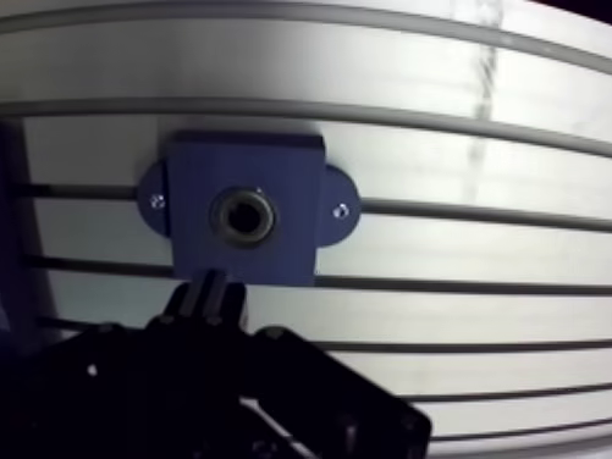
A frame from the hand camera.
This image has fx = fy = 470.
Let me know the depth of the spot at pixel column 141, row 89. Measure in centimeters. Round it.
22 centimeters.
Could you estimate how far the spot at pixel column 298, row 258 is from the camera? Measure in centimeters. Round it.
24 centimeters.
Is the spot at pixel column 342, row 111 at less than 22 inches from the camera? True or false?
True.
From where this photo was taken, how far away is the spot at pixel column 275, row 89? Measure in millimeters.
224 millimeters.
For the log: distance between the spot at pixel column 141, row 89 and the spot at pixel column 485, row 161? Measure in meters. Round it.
0.19 meters.
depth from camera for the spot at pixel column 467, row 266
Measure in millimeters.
271 millimeters.
